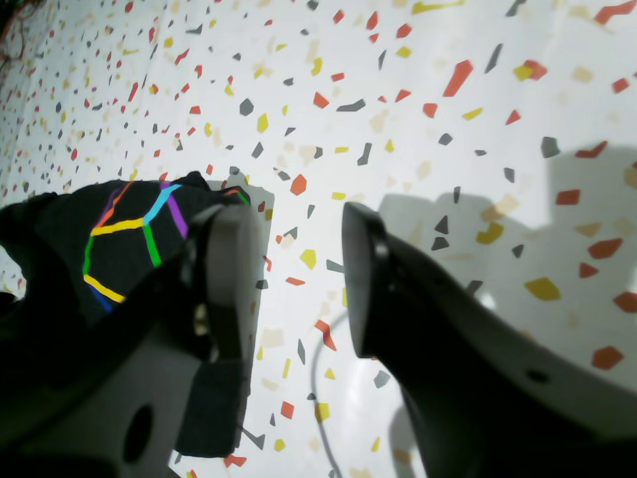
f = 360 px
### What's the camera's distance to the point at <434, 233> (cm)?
20.0

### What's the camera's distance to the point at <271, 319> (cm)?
23.5

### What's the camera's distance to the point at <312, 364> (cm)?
22.0

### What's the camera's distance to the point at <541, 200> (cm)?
18.4

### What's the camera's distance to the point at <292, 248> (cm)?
23.6

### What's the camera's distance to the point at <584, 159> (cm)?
18.0

